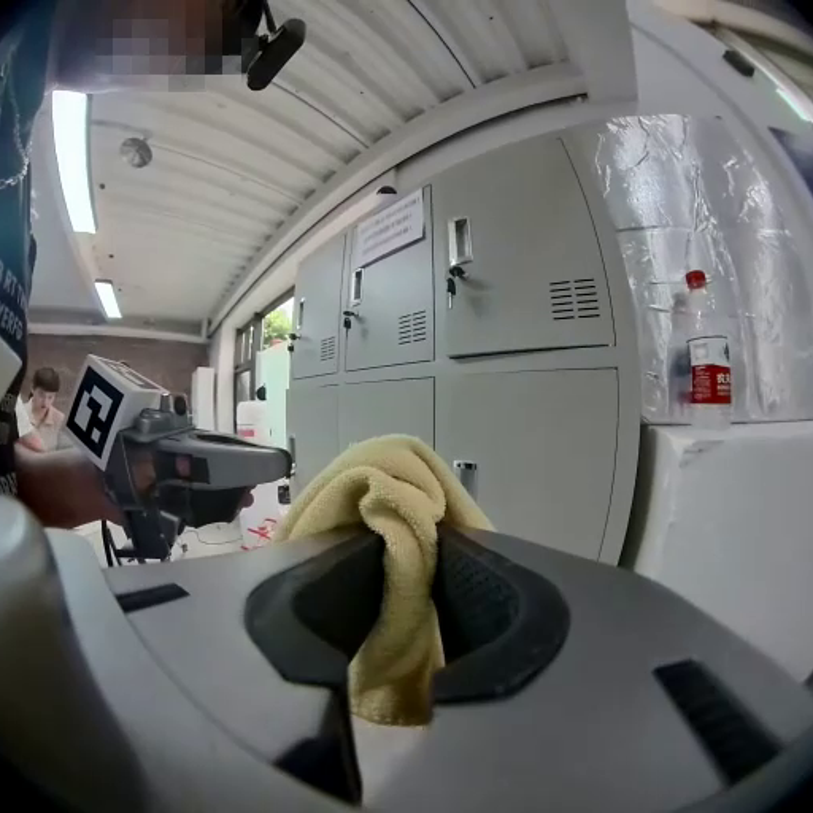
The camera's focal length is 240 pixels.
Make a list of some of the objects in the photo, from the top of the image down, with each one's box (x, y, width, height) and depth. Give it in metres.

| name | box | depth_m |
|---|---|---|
| grey metal locker | [432, 137, 183, 220] | 0.336 |
| grey metal locker | [343, 187, 90, 185] | 0.504 |
| grey metal locker | [291, 233, 55, 147] | 0.688 |
| grey metal locker | [435, 368, 183, 191] | 0.331 |
| grey metal locker | [338, 378, 95, 71] | 0.479 |
| grey metal locker | [287, 384, 53, 110] | 0.671 |

